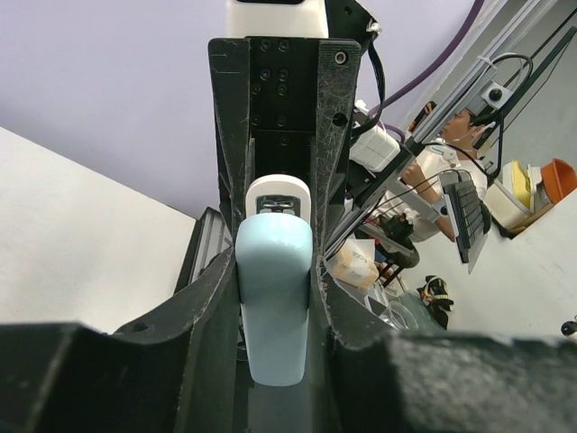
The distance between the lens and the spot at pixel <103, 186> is 71.0 cm.
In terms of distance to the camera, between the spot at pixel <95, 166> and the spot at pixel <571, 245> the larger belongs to the spot at pixel <571, 245>.
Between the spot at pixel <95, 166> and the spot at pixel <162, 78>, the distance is 25.1 cm.
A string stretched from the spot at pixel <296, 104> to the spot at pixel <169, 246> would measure 55.3 cm.
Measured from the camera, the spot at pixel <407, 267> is 176.6 cm away.
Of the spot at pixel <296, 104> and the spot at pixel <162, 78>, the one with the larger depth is the spot at pixel <162, 78>.
